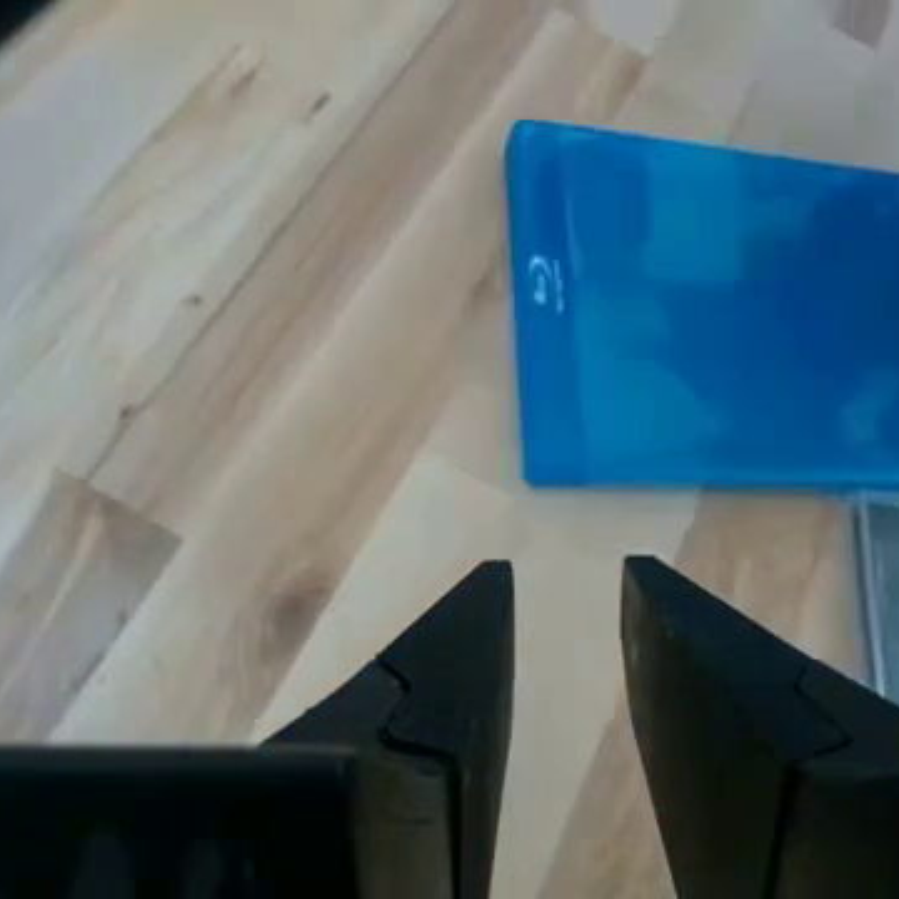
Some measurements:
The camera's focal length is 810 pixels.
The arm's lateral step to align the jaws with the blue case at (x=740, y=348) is 73 mm to the right.
